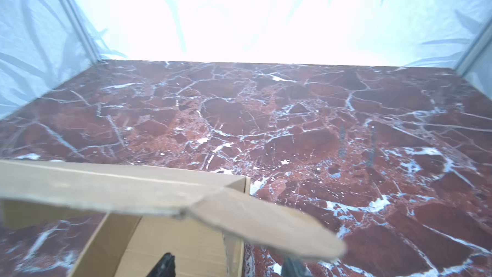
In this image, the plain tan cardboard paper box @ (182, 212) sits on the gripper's left.
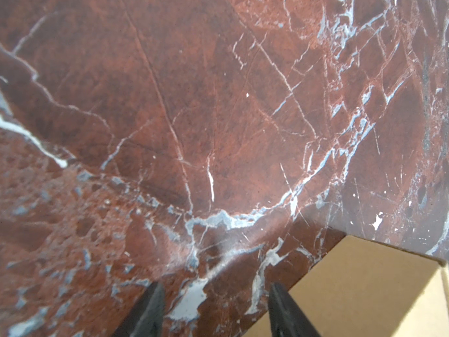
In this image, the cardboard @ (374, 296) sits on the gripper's right.
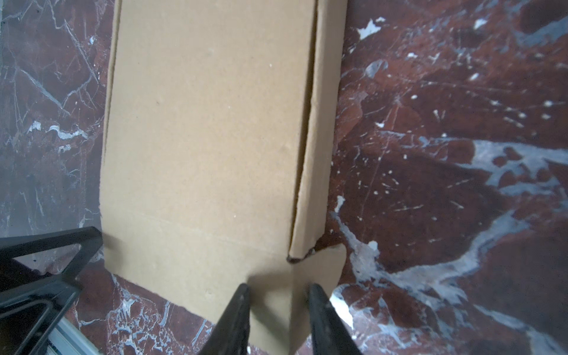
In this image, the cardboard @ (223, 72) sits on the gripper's left.
